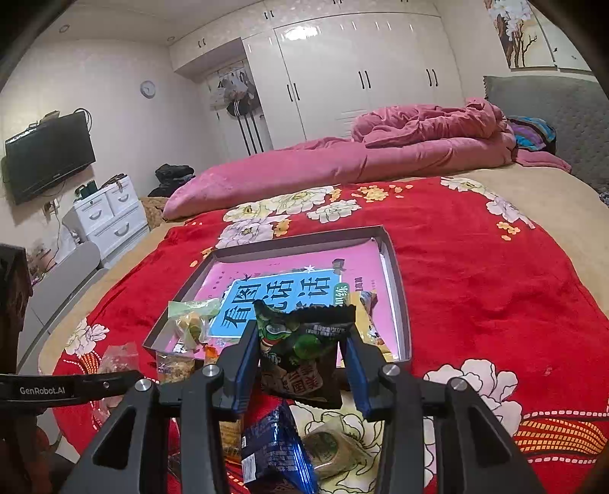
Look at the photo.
what is distance of point (340, 152) to the camera approximately 66.8 centimeters
Does point (159, 295) lie farther from the camera than point (439, 167)? no
Which is at less depth: point (169, 114) or point (142, 293)? point (142, 293)
How far away does point (310, 129) sit from the point where this was shot? approximately 230.1 centimeters
How far back from the lens is point (204, 130)? approximately 268.7 centimeters
